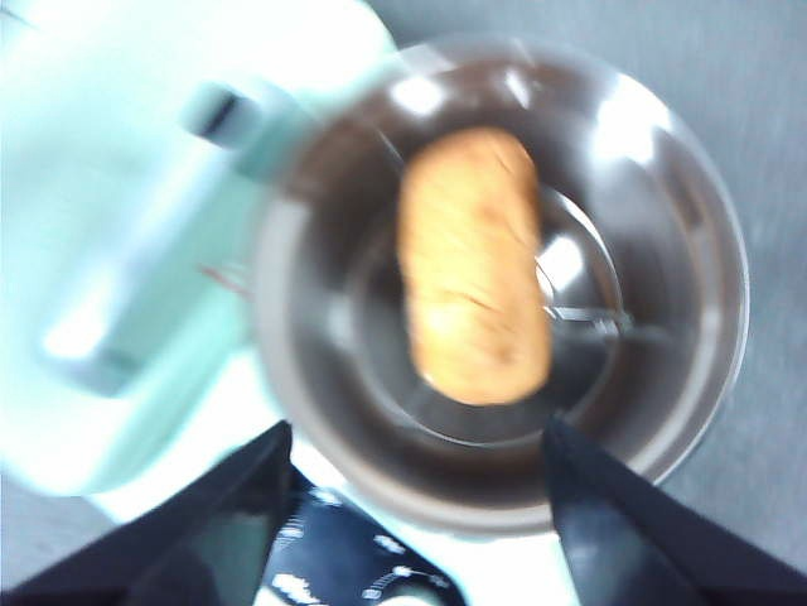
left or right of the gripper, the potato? right
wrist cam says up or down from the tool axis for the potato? up
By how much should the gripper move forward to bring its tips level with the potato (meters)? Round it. 0.07
